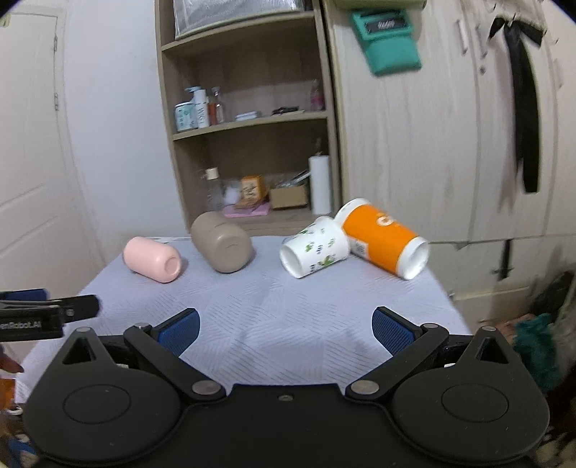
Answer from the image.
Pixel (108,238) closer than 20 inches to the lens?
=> No.
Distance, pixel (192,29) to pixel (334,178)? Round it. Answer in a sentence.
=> Measured in 3D, the distance from pixel (192,29) to pixel (334,178) is 25 inches.
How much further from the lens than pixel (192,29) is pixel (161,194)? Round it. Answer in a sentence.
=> Depth-wise, pixel (161,194) exceeds pixel (192,29) by 26 inches.
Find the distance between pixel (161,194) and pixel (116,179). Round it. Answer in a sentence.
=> Going straight from pixel (161,194) to pixel (116,179) covers 12 inches.
